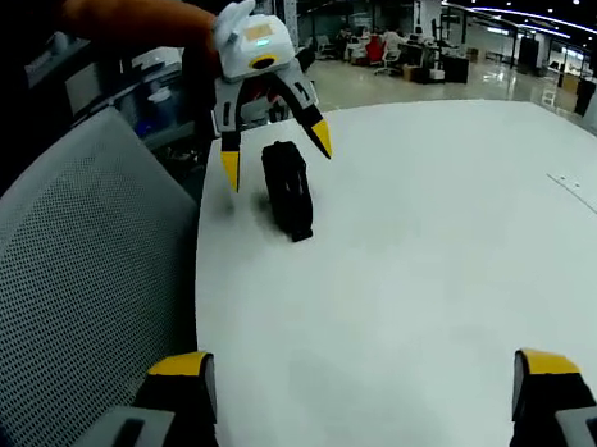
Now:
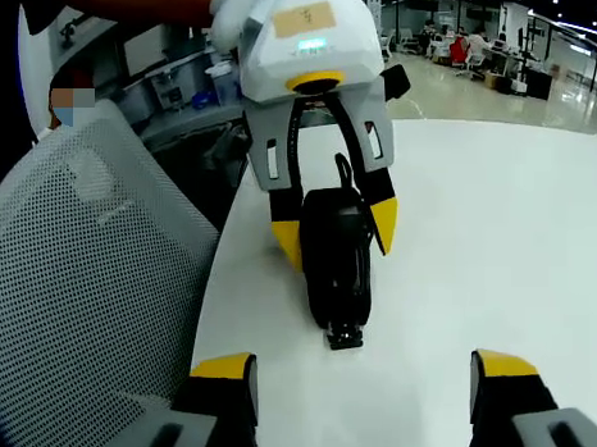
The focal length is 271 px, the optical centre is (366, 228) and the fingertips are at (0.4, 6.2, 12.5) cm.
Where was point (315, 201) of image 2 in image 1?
[269, 151]
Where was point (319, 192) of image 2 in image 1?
[271, 147]
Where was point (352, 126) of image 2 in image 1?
[288, 86]
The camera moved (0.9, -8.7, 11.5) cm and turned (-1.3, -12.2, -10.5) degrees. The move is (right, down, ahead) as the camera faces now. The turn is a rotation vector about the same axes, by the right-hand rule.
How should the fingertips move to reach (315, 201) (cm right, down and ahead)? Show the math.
Match in image 1: (269, 151)
Lens distortion: too large to triangulate
Estimated depth ≈ 17.9 cm
Right of the camera = (x − centre x) × depth / focal length = (315 − 366) × 17.9 / 271 = -3.4 cm
Down from the camera = (y − centre y) × depth / focal length = (201 − 228) × 17.9 / 271 = -1.8 cm
From the fingertips = (right, down, depth) − fingertips = (-3.4, -1.8, 17.9) − (0.4, 6.2, 12.5) = (-3.8, -8.0, 5.4) cm
Would the fingertips close on that exact spot? no
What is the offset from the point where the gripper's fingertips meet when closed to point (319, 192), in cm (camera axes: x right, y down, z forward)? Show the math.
Match in image 1: (271, 147)
Lens distortion: too large to triangulate
Estimated depth ≈ 18.5 cm
Right of the camera = (x − centre x) × depth / focal length = (319 − 366) × 18.5 / 271 = -3.2 cm
Down from the camera = (y − centre y) × depth / focal length = (192 − 228) × 18.5 / 271 = -2.5 cm
From the fingertips = (right, down, depth) − fingertips = (-3.2, -2.5, 18.5) − (0.4, 6.2, 12.5) = (-3.6, -8.7, 6.0) cm
Would the fingertips close on that exact spot? no
